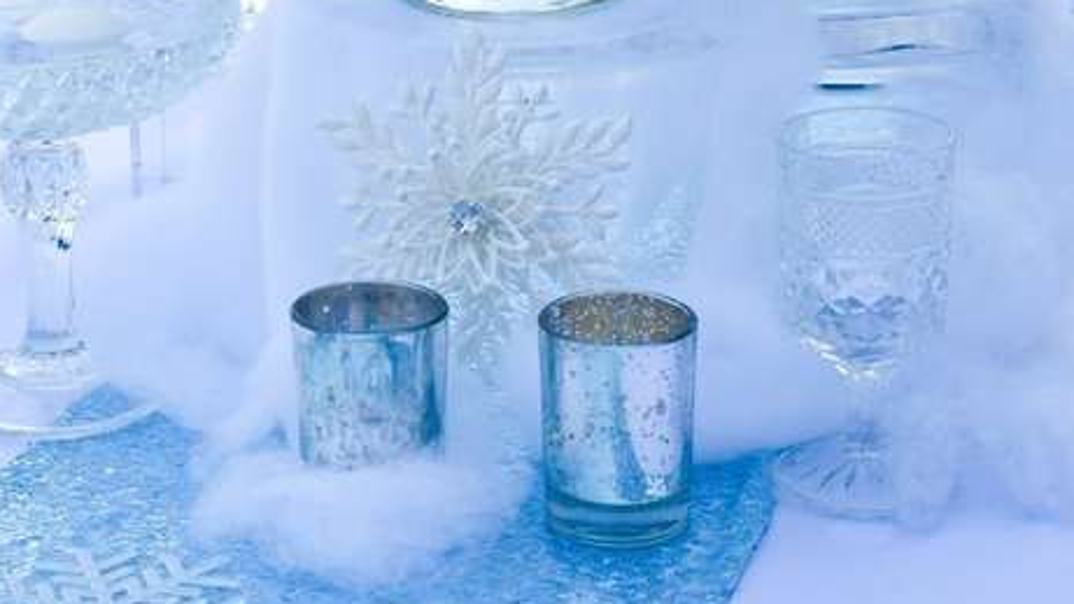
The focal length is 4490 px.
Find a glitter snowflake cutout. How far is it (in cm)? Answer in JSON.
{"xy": [481, 192], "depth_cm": 165.6}
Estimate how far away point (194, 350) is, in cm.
172.3
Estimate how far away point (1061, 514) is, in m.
1.61
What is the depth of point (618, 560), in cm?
158.2
